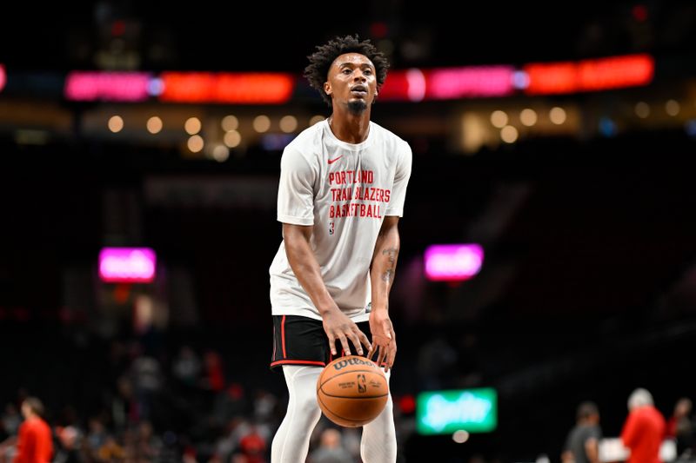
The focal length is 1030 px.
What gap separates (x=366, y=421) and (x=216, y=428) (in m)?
14.0

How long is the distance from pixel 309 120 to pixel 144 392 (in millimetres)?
21350

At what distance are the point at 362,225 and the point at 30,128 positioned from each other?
34816 millimetres

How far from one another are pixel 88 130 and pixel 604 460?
27144 mm

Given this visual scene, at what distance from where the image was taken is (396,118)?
130ft

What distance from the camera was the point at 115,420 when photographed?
1873cm

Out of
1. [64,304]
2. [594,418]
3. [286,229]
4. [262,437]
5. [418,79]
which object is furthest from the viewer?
[418,79]

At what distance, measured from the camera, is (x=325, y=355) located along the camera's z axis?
5426mm

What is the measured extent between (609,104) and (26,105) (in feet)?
69.4

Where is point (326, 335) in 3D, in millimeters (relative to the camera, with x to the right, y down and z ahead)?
(-112, 549, 5441)

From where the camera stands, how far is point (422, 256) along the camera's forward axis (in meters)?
31.0

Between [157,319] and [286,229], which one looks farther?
[157,319]

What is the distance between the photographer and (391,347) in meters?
5.41

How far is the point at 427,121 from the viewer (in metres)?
39.8

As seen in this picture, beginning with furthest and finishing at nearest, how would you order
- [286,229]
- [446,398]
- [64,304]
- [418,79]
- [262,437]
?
[418,79] → [64,304] → [446,398] → [262,437] → [286,229]

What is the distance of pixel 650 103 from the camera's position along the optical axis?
3684 centimetres

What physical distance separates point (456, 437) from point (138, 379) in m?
6.28

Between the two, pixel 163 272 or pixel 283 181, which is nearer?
pixel 283 181

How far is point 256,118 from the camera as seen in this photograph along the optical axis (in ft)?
132

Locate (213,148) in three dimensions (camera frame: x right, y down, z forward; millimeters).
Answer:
(-5082, -3125, 39094)

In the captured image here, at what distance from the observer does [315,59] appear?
559 cm

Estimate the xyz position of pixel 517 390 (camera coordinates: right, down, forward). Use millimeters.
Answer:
(3488, 3282, 21312)

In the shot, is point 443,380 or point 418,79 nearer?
point 443,380
